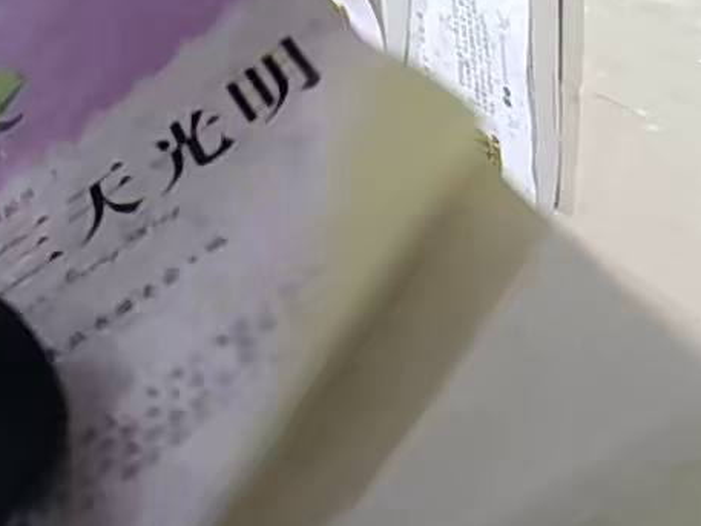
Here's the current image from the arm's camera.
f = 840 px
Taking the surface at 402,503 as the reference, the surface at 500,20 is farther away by 8.8 inches.
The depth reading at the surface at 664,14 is 10.5 inches.
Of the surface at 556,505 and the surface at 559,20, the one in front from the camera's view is the surface at 556,505.
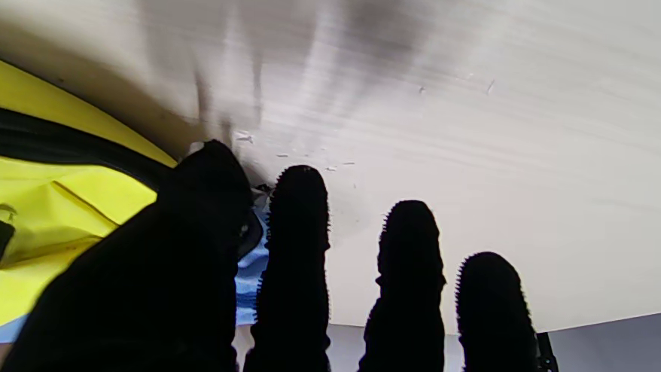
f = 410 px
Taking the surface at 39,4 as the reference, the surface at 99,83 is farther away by 1.4 inches.
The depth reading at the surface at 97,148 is 5.4 inches.
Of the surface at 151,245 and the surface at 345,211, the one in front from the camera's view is the surface at 151,245.
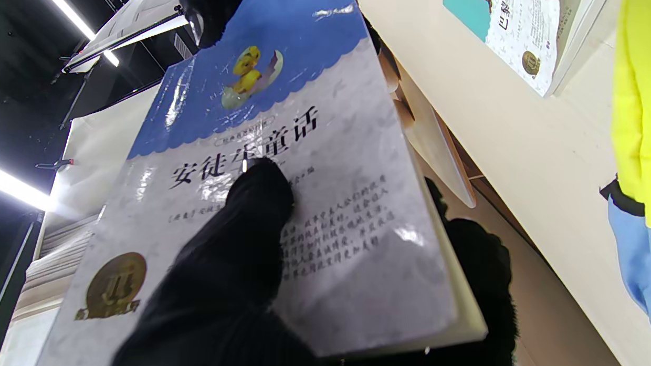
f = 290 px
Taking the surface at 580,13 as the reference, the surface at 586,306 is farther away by 5.7 inches.
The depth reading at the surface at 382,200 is 3.3 inches.
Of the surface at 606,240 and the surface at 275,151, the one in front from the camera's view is the surface at 275,151.
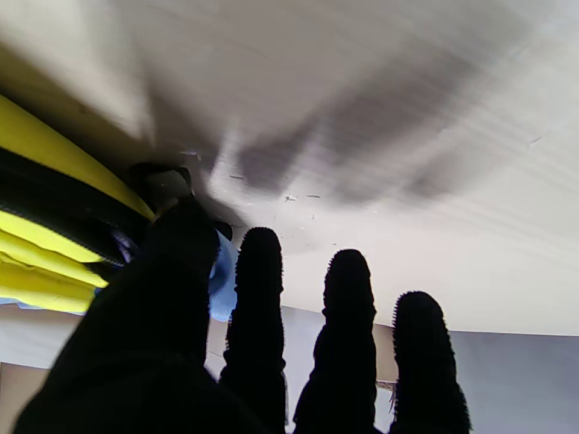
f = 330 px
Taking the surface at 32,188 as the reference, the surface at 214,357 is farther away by 20.7 inches.
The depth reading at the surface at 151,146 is 4.8 inches.
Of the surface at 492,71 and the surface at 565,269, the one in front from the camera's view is the surface at 492,71.
